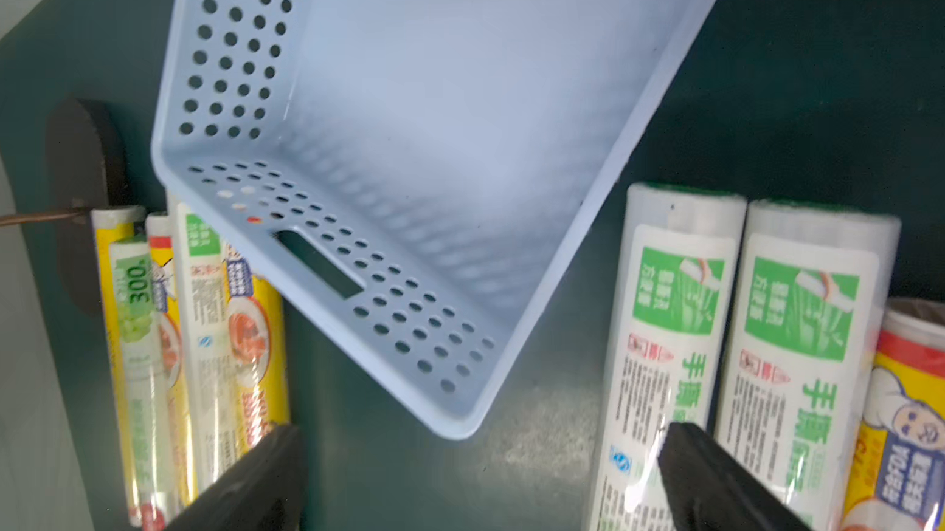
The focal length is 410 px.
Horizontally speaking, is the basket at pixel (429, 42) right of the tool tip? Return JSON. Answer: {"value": false}
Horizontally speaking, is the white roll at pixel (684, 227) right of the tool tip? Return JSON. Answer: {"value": true}
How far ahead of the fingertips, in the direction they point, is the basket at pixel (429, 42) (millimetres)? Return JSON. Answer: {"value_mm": 215}
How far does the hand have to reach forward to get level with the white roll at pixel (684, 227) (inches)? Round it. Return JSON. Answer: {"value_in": 3}
